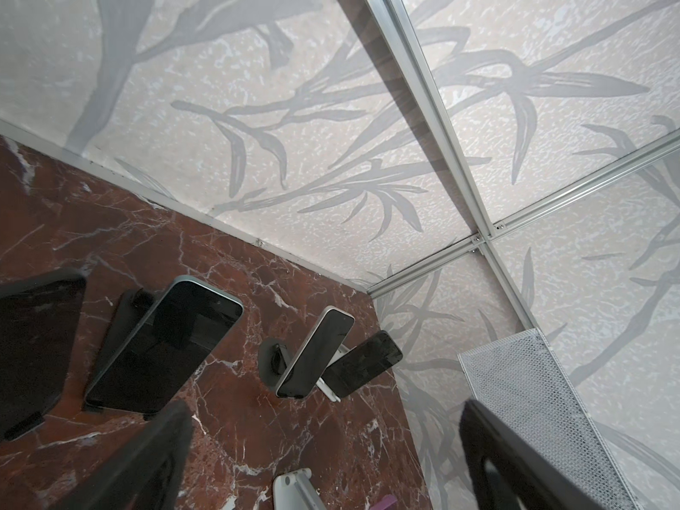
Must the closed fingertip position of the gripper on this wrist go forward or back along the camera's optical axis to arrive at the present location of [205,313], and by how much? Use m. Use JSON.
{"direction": "forward", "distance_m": 0.160}

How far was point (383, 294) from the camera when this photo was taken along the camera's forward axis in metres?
0.970

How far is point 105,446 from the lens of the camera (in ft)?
0.842

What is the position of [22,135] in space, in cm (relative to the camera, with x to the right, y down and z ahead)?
(-36.8, -13.0, 31.2)

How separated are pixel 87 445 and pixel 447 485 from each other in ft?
2.593

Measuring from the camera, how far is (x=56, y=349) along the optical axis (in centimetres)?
18.3

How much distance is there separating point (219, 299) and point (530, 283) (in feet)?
2.548

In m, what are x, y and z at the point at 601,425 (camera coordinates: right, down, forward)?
(0.538, 0.329, 0.620)

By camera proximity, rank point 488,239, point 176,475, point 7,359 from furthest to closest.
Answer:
point 488,239, point 7,359, point 176,475

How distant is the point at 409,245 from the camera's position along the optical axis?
81.5cm

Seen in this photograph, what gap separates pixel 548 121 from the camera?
1.810 ft

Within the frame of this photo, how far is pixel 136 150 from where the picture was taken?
38.6cm

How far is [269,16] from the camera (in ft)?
1.017

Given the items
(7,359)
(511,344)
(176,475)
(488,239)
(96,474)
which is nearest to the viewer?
(96,474)

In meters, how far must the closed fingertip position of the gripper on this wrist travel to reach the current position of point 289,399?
0.416

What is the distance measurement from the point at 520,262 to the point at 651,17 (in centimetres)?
48.4

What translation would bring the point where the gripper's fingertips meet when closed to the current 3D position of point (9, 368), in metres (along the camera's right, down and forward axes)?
(-0.193, 0.013, 0.067)

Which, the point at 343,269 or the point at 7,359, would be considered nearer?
the point at 7,359

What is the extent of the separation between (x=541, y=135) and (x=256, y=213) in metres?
0.574

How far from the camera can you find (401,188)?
0.607 meters

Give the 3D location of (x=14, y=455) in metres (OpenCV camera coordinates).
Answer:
(-0.255, 0.146, 0.211)

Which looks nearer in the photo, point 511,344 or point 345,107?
point 345,107

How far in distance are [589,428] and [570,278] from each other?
0.301 metres

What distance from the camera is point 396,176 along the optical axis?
1.884 ft

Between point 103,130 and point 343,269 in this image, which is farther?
point 343,269

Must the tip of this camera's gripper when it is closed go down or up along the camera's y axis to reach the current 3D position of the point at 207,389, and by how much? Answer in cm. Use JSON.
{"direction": "down", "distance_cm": 11.1}

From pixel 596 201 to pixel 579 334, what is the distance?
0.306 m
